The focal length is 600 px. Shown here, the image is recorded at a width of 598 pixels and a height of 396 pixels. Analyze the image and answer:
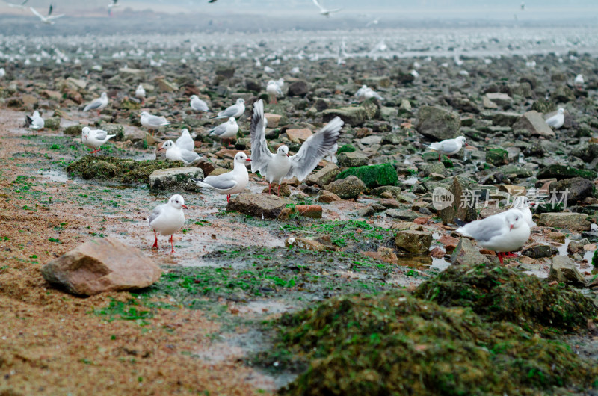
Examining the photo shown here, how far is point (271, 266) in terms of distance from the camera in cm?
632

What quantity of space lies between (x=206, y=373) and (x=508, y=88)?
2078 cm

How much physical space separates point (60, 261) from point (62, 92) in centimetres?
1778

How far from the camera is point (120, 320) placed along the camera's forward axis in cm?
480

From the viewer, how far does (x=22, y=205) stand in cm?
810

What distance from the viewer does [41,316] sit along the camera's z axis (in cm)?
477

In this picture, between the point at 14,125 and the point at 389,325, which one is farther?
the point at 14,125

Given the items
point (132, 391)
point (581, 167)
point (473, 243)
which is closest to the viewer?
point (132, 391)

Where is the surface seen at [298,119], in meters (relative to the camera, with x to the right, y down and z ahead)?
(-0.01, -2.18, 16.59)

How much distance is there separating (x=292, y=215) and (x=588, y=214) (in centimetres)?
468

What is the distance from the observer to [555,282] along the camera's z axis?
21.3 ft

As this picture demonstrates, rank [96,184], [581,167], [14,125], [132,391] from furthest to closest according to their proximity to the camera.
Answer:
[14,125] > [581,167] > [96,184] > [132,391]

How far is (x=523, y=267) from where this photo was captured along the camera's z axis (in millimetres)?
7277

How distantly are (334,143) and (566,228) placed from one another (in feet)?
12.1

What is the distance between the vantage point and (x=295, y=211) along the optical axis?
28.1ft

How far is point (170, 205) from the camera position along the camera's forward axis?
22.2 feet

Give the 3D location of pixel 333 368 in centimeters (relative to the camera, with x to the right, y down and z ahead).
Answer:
(22, 109, 382)

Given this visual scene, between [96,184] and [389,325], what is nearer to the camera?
[389,325]

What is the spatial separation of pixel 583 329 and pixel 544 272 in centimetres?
173

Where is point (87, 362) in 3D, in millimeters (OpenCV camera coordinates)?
(-1440, 1124, 4090)

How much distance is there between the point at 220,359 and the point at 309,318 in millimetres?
790

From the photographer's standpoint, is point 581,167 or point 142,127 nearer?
point 581,167

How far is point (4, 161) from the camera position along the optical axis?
10.9 meters
